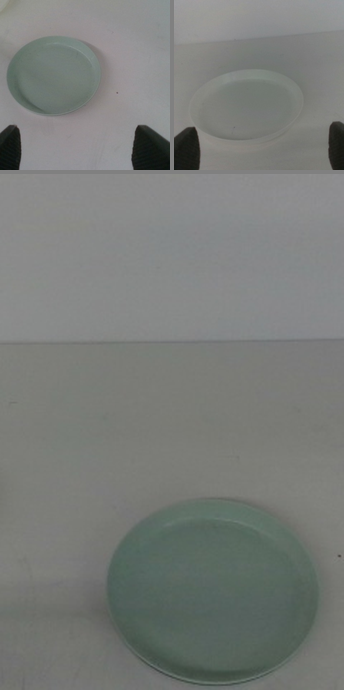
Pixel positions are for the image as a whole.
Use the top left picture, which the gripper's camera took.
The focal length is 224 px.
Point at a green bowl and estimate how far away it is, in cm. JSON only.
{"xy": [54, 76], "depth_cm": 45.0}
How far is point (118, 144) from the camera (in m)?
0.378
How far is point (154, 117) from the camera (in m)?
0.397
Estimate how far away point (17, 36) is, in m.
0.520
